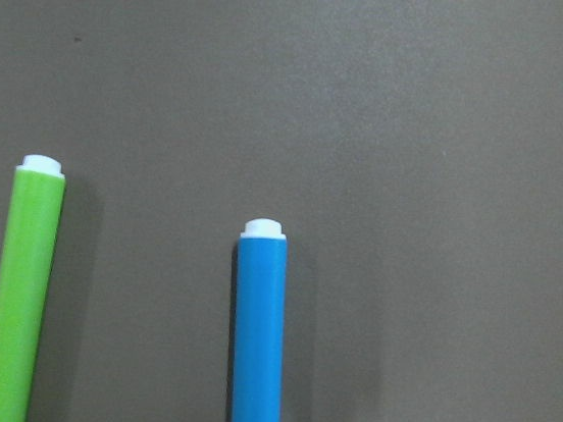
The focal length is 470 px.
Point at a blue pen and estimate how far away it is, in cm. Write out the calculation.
Position in the image: (262, 244)
Edges: (234, 353), (281, 355)
Span in pixels = √((281 − 234)² + (355 − 353)²) = 47 px
Actual span ≈ 1.5 cm
Depth = focal length × actual span ÷ span in pixels = 470 × 1.5 ÷ 47 = 15.0 cm
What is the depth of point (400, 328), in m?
0.163
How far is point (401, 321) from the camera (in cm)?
16.3
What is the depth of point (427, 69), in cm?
16.7
